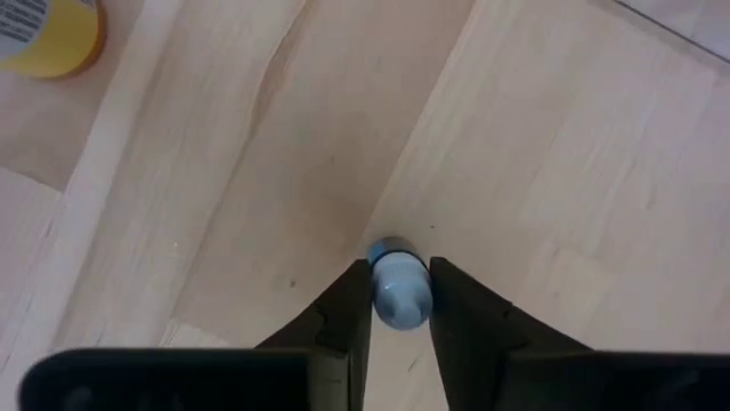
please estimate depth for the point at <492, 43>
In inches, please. approximately 4.9 inches
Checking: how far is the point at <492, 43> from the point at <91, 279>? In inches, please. approximately 6.2 inches
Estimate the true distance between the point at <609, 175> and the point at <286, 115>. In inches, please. approximately 4.6 inches
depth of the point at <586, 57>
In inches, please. approximately 5.1 inches
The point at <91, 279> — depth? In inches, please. approximately 4.9 inches
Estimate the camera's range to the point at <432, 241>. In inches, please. approximately 5.2 inches
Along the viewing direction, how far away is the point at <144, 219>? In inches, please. approximately 4.8 inches
